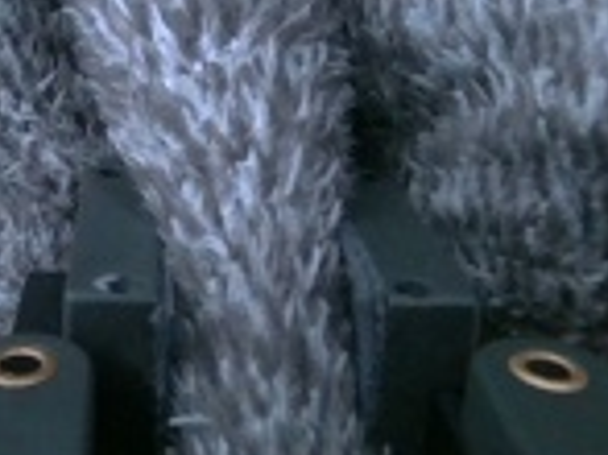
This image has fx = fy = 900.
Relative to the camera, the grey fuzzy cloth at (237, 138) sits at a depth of 8.1 centimetres.
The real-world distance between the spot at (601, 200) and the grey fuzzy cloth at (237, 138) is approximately 3.6 centimetres.
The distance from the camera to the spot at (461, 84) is 9.5 centimetres.
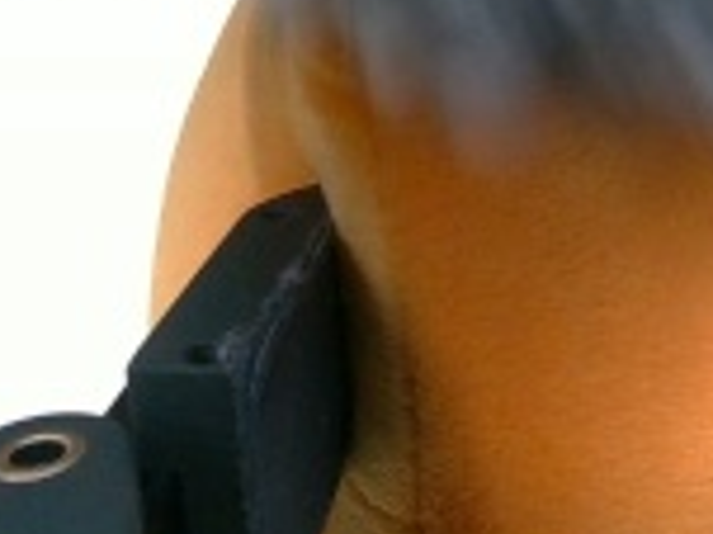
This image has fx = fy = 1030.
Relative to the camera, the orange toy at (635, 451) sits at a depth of 7.7 centimetres.
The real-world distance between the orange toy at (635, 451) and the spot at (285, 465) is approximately 2.6 centimetres.
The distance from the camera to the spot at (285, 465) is 7.7 centimetres.
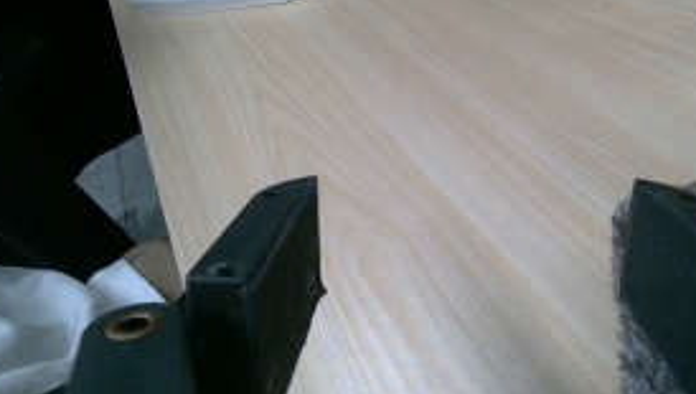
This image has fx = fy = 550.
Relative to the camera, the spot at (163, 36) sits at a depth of 41.0 centimetres.
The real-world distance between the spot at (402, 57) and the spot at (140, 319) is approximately 20.5 centimetres.
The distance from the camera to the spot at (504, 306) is 16.0 centimetres.
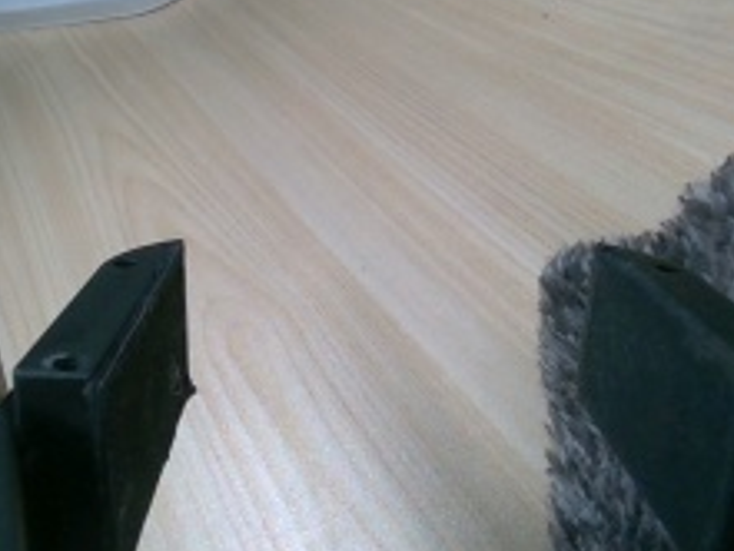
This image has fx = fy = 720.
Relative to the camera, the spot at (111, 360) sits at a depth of 6.9 centimetres.
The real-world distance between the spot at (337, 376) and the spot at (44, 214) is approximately 15.4 centimetres.
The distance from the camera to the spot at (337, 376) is 18.0 centimetres.
